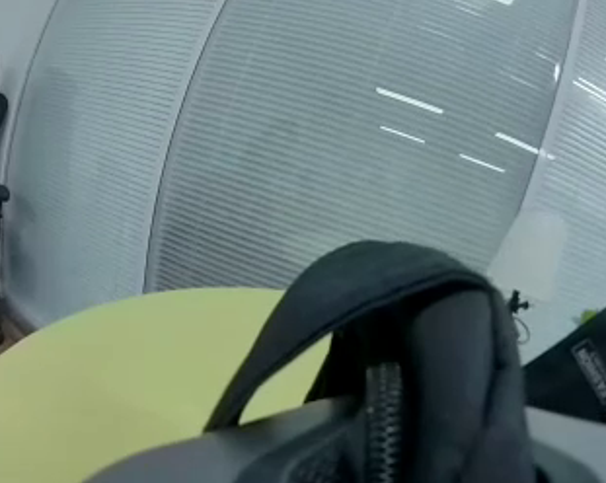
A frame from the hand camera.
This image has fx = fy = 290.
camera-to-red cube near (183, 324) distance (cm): Not in view.
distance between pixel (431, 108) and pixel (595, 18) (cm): 72.6
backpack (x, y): (423, 372)
